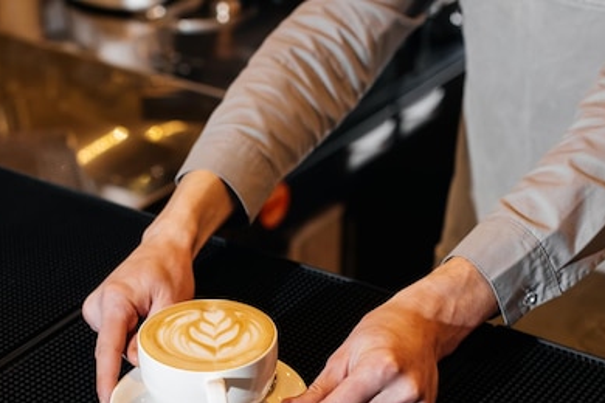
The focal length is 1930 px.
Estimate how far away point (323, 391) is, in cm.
147.5
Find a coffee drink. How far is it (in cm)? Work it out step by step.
Location: (207, 361)
Edge pixels: (140, 371), (276, 351)
Size in pixels = √((276 - 140)² + (371 - 351)²) = 137 px
True size ≈ 10.3 cm
Depth = focal length × true size / size in pixels = 1930 × 10.3 / 137 = 145.1 cm
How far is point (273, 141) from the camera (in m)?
1.826
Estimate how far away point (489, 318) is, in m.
1.615
